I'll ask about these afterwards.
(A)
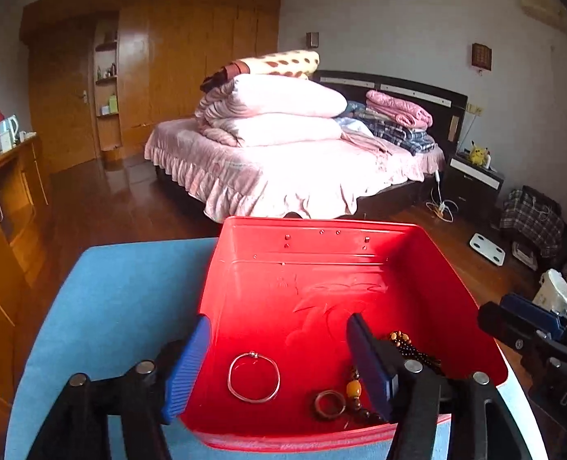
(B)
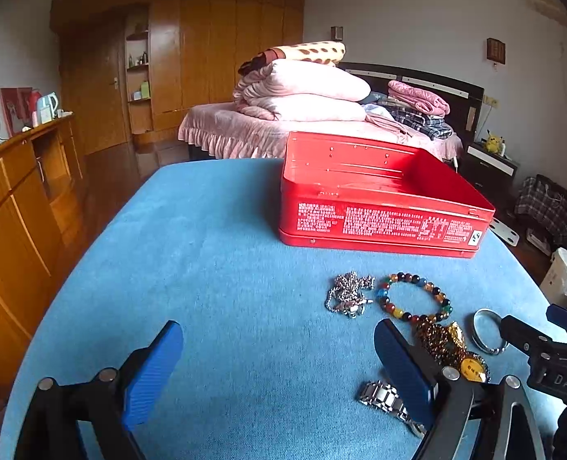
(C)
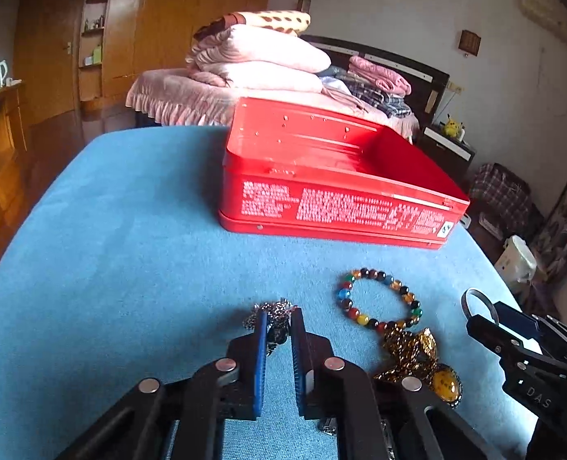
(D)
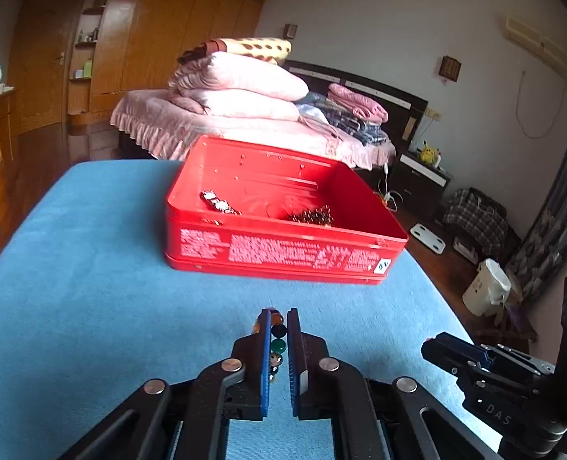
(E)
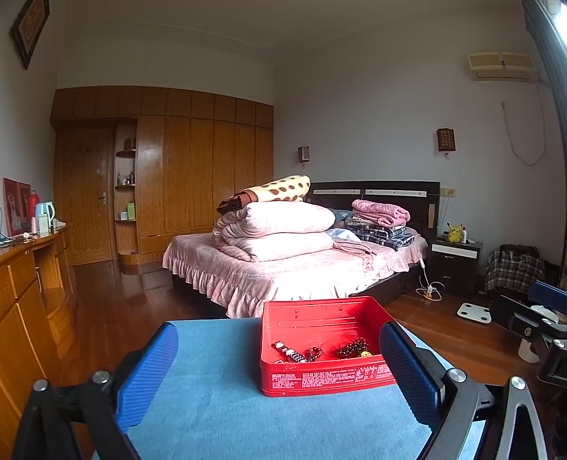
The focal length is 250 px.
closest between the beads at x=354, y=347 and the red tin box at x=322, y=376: The red tin box.
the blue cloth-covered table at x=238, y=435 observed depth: 9 inches.
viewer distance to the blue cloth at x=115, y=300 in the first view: 10 inches.
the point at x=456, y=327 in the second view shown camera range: 6 inches.
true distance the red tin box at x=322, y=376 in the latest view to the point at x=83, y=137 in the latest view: 165 inches.
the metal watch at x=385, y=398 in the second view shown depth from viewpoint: 5 inches.
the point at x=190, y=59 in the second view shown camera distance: 100 inches.
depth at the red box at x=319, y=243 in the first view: 12 inches.
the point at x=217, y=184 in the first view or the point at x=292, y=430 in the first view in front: The point at x=292, y=430 in the first view.
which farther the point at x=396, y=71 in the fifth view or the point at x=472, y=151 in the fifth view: The point at x=396, y=71 in the fifth view.
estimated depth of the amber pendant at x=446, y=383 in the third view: 5 inches.
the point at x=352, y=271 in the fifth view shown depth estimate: 56 inches.
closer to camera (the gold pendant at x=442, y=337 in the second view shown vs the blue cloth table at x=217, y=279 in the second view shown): The gold pendant.
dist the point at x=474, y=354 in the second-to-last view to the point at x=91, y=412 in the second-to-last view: 11 inches.
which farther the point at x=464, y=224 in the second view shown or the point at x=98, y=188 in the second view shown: The point at x=98, y=188 in the second view shown.
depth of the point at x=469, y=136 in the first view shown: 67 inches.
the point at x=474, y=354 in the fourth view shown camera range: 6 inches.
